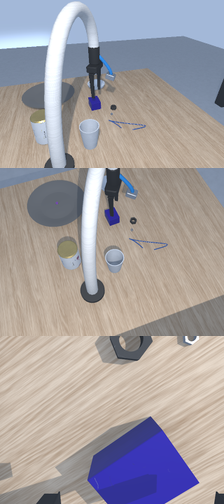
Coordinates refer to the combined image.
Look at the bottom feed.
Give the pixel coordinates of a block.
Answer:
[140,469]

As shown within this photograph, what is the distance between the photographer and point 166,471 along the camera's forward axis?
4.84 inches

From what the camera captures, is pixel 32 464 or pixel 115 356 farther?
pixel 32 464

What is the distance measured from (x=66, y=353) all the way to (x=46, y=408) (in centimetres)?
4.6

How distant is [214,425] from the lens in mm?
156

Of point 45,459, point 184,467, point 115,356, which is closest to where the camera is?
point 184,467

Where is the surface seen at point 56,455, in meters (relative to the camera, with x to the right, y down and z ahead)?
(-0.048, 0.031, 0.164)

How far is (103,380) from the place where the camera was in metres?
0.148

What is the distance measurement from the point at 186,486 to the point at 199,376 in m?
0.083

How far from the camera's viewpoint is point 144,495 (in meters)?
0.127

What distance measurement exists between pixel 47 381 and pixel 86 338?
0.045 m

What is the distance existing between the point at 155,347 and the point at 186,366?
28mm

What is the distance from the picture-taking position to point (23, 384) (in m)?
0.149

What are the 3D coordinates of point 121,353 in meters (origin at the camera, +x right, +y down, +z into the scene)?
(0.007, -0.045, 0.130)

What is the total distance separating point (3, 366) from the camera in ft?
0.480

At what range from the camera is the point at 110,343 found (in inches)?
5.58

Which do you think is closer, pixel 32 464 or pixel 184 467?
pixel 184 467

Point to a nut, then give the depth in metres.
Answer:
(130, 355), 0.130 metres

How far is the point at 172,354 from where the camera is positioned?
143 mm
